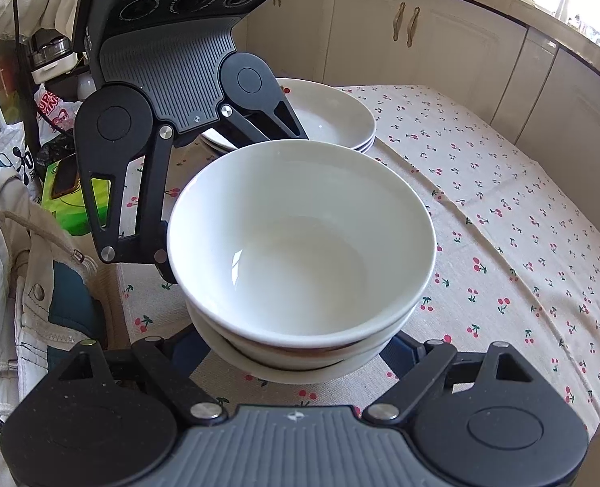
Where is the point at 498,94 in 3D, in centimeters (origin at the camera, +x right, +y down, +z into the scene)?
(50.5, -38.7, 57.3)

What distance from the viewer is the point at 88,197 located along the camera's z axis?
11.1 cm

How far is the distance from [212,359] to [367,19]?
3.640 feet

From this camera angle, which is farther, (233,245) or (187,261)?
(233,245)

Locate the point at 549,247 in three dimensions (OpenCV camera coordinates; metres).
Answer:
(0.291, 0.001, 0.261)

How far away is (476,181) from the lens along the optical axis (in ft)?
1.04

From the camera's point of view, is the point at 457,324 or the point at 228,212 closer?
the point at 228,212

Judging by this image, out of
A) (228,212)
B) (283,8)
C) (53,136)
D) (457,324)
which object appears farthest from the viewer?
(283,8)

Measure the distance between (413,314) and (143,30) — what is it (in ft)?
0.77

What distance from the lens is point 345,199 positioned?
0.481ft

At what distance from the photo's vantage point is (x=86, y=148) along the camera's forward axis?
107 mm

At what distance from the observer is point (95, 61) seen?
0.333 ft

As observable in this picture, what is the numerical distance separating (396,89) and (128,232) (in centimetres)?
49.4

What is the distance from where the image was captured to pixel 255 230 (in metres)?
0.15

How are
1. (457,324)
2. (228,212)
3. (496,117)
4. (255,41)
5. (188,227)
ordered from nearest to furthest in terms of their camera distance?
(188,227)
(228,212)
(457,324)
(496,117)
(255,41)

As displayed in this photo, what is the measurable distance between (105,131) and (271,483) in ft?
0.48

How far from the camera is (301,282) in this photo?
0.467 feet

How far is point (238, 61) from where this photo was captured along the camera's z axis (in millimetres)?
156

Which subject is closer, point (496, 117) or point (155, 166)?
point (155, 166)

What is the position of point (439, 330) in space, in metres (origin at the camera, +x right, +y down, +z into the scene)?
(0.099, 0.061, 0.190)

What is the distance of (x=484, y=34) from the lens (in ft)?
1.69

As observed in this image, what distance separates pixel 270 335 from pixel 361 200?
0.280ft

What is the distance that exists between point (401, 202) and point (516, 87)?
723 mm
